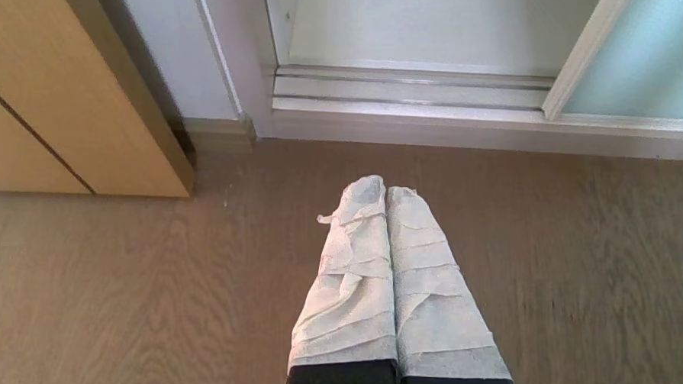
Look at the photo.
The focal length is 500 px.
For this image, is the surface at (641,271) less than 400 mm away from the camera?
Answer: Nope.
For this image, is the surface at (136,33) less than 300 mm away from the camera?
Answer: Nope.
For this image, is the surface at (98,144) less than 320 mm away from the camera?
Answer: Nope.
